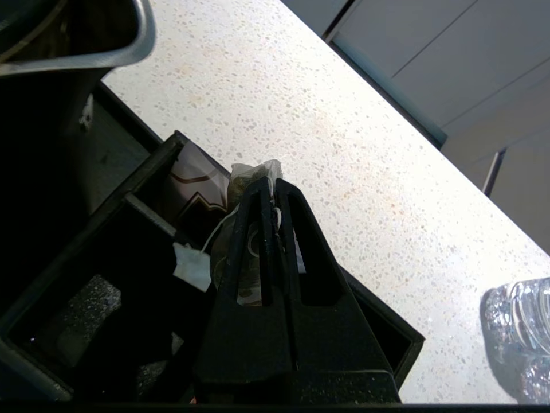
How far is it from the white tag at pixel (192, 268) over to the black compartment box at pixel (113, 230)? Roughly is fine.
roughly 0.05 m
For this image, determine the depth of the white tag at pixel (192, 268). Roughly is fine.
Approximately 0.17 m.
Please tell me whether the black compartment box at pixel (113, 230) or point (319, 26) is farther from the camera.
Point (319, 26), it's more distant.
